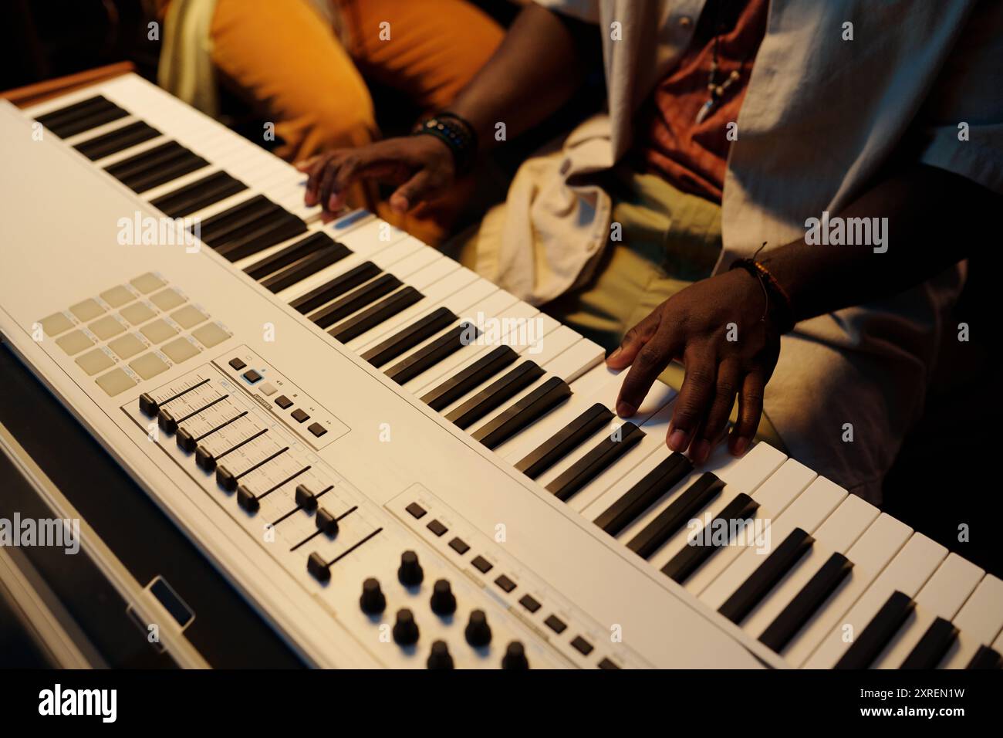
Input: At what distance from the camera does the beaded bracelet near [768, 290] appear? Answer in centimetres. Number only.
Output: 87.9
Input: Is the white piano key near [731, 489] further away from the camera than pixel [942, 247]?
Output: No.
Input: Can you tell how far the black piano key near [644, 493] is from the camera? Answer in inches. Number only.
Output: 30.7
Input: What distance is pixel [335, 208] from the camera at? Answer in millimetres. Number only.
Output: 984
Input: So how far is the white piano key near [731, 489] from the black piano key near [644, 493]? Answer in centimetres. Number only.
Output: 5.3
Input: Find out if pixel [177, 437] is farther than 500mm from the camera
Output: Yes.
